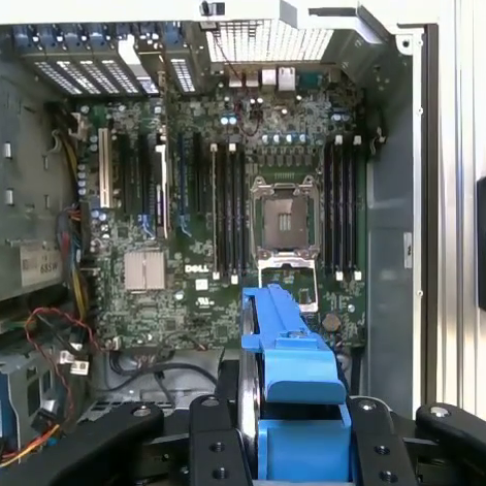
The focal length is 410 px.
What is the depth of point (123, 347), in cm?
47.8
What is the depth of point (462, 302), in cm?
50.3
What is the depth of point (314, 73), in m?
0.44
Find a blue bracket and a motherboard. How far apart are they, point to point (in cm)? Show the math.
Blue bracket: pixel (299, 361), depth ≈ 10.7 cm
Motherboard: pixel (224, 191), depth ≈ 46.4 cm
Difference across the image ≈ 10.4 cm
Depth difference = 46.4 − 10.7 = 35.7 cm
Straight-line distance = √(difference across the image² + depth difference²) = √(10.4² + 35.7²) = 37.2 cm
